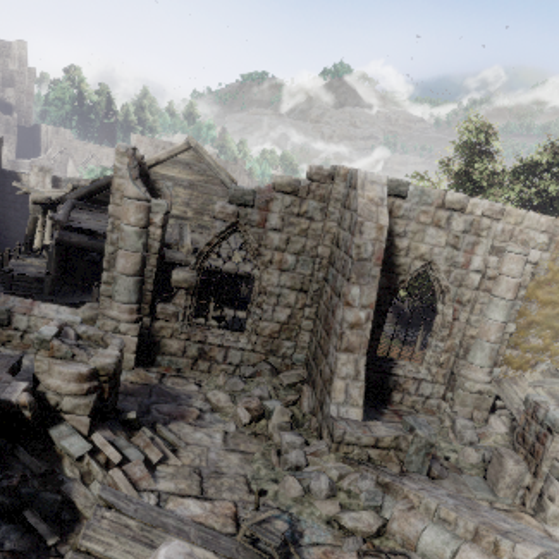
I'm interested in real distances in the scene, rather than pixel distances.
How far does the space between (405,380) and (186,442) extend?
746cm

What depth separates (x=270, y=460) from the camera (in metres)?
10.6

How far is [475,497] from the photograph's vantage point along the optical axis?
11.0m

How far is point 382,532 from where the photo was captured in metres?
8.87

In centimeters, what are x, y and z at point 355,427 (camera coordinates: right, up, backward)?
(154, -304, -1090)

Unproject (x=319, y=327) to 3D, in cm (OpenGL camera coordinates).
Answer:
(101, -130, -1412)

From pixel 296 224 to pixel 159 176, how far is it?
9576 millimetres

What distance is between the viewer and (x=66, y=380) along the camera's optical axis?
29.9ft

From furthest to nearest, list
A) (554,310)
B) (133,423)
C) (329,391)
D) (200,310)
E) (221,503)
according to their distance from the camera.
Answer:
(200,310), (554,310), (329,391), (133,423), (221,503)

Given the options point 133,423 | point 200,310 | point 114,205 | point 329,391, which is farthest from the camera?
point 200,310

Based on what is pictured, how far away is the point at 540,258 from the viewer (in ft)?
51.2

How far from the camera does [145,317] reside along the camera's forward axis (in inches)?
569

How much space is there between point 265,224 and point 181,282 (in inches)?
105

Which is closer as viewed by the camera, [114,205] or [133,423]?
[133,423]

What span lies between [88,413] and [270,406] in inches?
181

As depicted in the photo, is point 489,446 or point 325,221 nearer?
point 489,446

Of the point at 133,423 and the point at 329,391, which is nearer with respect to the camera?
the point at 133,423

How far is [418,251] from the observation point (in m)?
15.2

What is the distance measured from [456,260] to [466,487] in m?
6.44

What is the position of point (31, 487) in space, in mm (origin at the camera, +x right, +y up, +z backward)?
(-3763, -3164, -7904)

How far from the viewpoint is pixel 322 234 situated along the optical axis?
1464cm

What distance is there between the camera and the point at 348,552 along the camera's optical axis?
8.33m

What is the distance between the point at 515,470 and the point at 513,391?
15.9 ft
